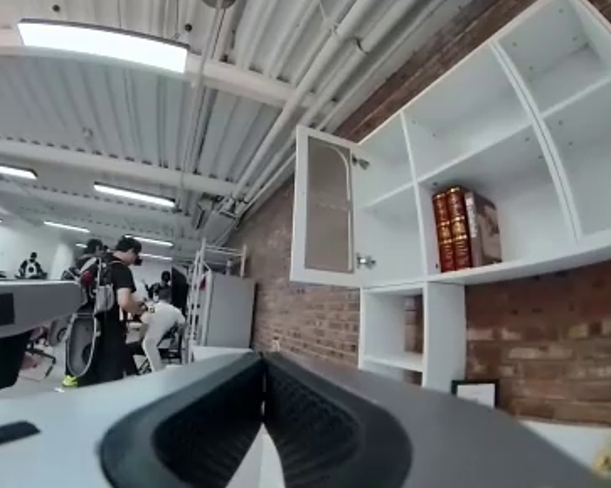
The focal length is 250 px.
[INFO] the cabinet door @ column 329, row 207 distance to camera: 1.0 m
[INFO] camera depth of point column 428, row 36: 1.1 m
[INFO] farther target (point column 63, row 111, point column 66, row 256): point column 66, row 256
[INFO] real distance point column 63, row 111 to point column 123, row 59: 1.7 m
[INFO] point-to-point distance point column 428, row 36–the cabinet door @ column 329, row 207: 1.2 m
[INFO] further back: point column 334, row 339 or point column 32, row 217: point column 32, row 217
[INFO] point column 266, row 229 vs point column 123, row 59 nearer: point column 123, row 59
